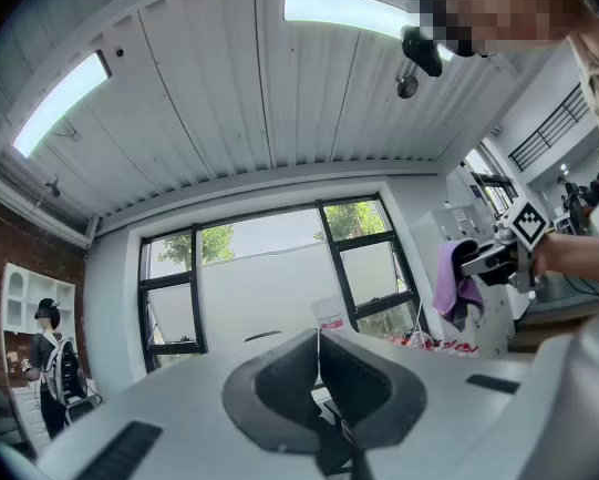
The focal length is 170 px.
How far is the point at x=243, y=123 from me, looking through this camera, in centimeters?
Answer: 136.3cm
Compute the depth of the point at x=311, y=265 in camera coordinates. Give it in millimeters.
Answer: 2022mm
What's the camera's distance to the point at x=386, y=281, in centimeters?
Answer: 203.4cm
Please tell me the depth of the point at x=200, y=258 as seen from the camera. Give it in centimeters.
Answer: 205.2cm
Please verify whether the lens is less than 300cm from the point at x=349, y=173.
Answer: yep
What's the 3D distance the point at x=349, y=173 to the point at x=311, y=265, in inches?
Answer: 50.2in
